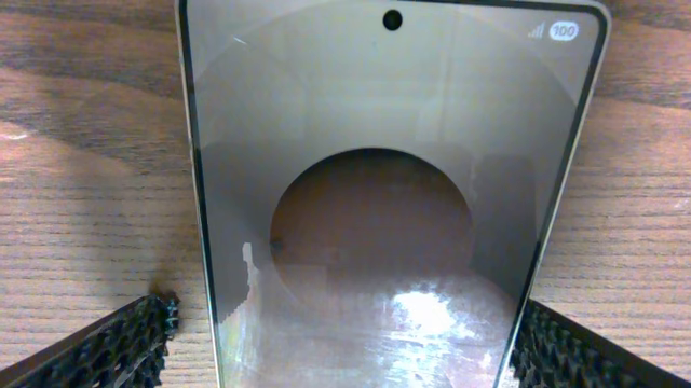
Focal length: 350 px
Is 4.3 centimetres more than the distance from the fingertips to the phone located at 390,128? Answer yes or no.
no
